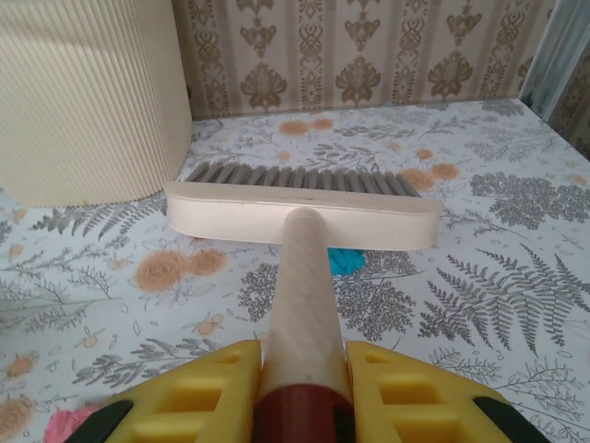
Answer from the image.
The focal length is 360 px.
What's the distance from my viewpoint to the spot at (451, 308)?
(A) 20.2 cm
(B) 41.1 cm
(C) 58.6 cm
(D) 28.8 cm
D
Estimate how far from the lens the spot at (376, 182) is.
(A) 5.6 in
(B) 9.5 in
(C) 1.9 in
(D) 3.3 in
B
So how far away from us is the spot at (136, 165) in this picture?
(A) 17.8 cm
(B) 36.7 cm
B
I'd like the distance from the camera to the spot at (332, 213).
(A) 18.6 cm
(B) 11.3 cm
A
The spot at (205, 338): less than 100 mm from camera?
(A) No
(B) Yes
A
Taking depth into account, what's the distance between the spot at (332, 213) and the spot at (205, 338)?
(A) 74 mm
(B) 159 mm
B
